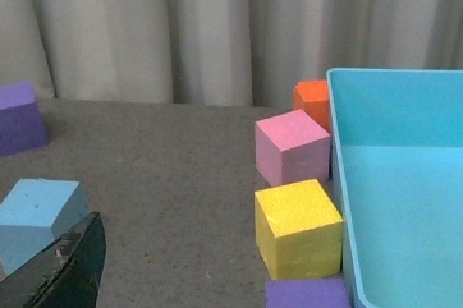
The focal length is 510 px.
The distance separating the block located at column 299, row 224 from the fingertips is 32.1 centimetres.
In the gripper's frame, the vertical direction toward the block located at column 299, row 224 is down.
